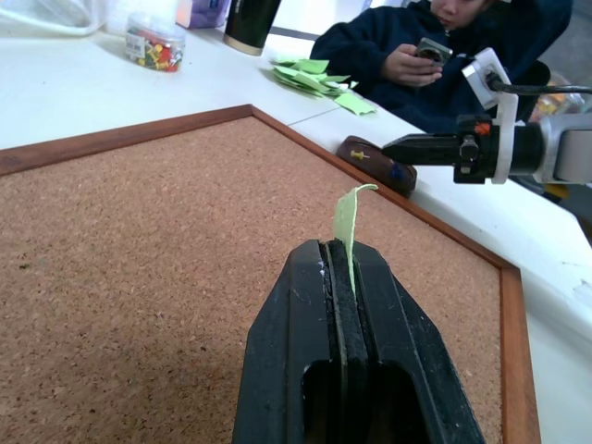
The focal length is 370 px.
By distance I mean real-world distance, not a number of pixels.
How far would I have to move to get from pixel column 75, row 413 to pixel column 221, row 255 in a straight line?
around 0.093 meters

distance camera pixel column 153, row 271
around 0.165 meters

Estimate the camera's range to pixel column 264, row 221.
around 0.226 meters

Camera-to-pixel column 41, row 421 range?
around 0.107 meters

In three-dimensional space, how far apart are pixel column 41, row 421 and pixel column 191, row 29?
around 0.596 meters

